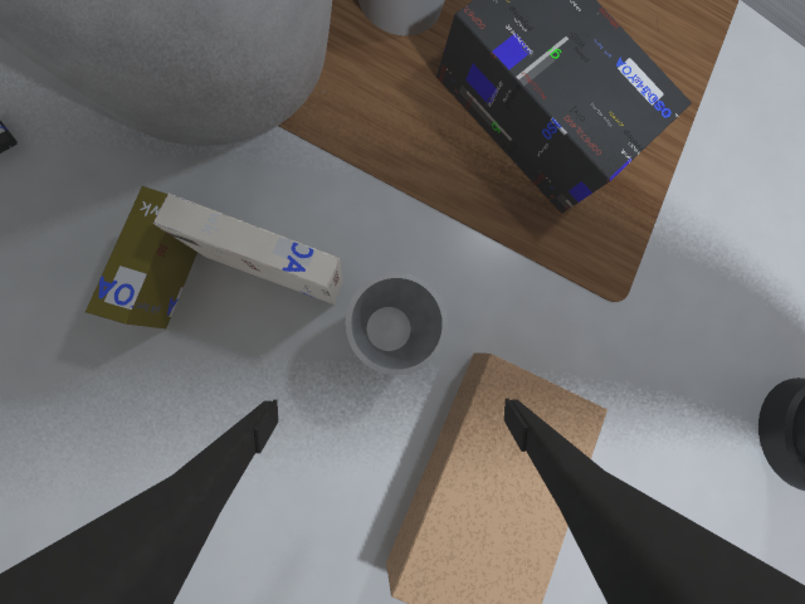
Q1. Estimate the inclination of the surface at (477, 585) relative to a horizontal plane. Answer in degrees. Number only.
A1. 0

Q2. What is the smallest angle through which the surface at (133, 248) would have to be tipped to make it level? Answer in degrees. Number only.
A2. 0

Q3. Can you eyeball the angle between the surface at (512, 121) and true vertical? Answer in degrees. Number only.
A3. 0

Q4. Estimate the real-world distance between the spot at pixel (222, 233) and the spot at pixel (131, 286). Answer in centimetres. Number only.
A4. 6.5

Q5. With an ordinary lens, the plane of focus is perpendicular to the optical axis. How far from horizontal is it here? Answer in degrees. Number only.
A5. 11

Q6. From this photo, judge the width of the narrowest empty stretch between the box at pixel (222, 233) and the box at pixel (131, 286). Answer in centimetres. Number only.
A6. 0.7

